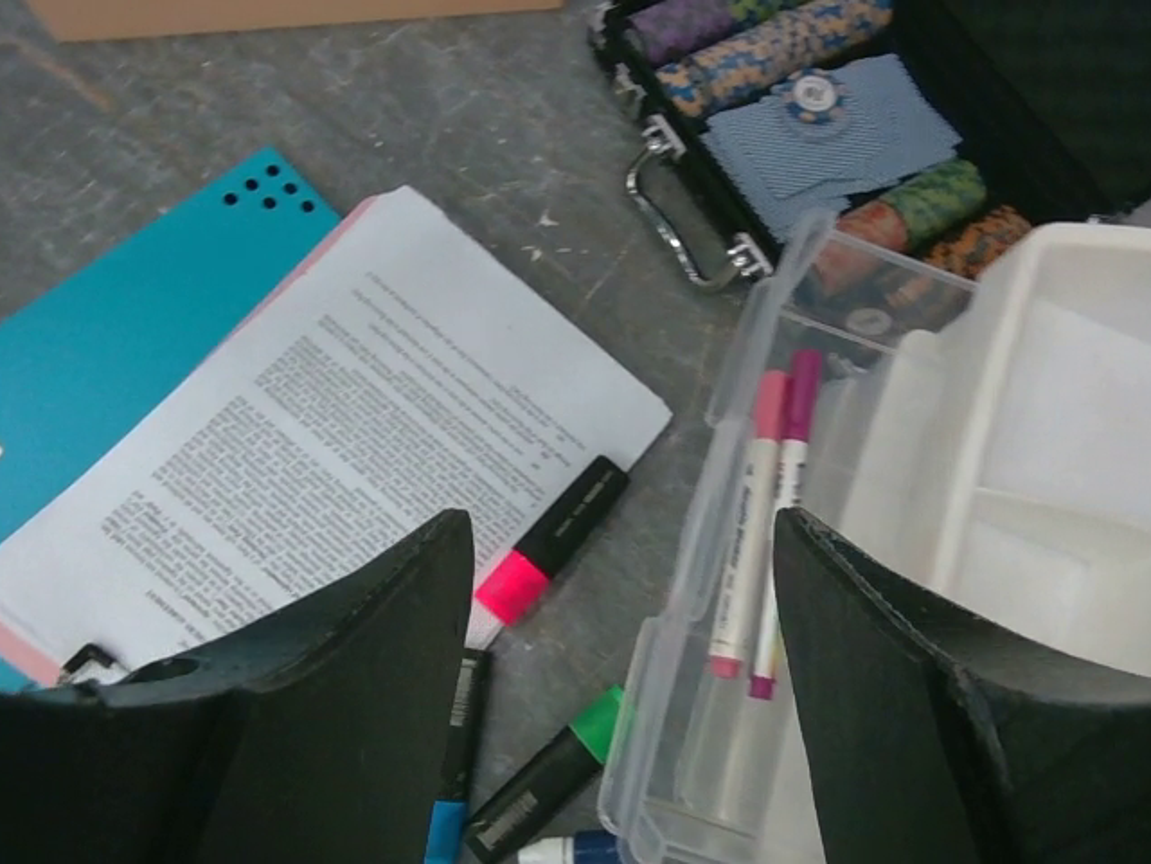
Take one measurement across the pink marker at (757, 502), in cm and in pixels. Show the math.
Actual size ≈ 12.1 cm
Opposite edges: (724, 678), (782, 374)
Apparent size = √((782 − 724)² + (678 − 374)²) = 309 px
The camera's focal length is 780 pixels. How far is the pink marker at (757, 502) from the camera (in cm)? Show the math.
Depth = focal length × actual size / apparent size = 780 × 12.1 / 309 = 30.5 cm
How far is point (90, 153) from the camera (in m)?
0.46
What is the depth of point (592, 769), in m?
0.39
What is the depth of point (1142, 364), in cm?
28.1
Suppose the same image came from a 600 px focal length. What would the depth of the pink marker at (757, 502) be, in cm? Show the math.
Depth = focal length × actual size / apparent size = 600 × 12.1 / 309 = 23.5 cm
